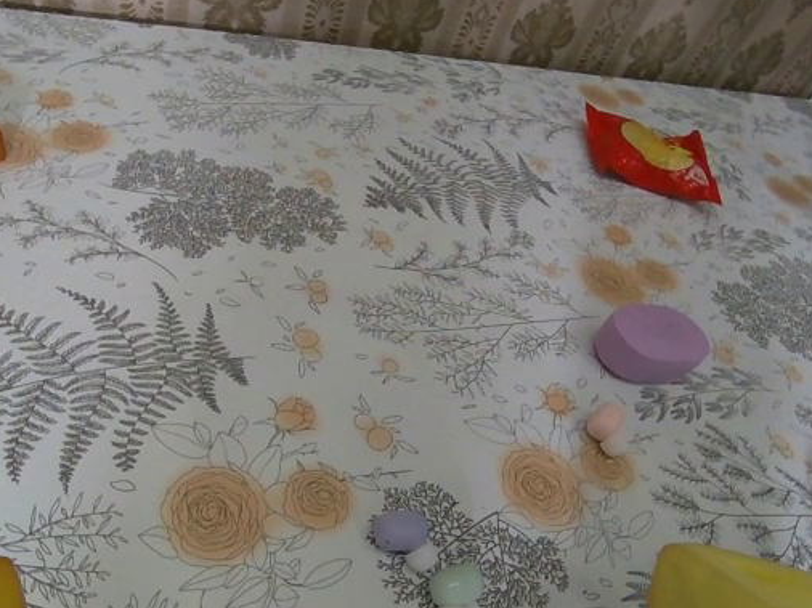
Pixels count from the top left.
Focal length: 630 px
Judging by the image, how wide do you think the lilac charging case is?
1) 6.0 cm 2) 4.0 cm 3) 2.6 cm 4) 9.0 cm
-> 1
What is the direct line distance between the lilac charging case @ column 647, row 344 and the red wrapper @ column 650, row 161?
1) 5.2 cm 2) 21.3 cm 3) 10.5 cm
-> 2
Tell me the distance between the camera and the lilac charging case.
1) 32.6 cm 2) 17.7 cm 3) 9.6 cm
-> 1
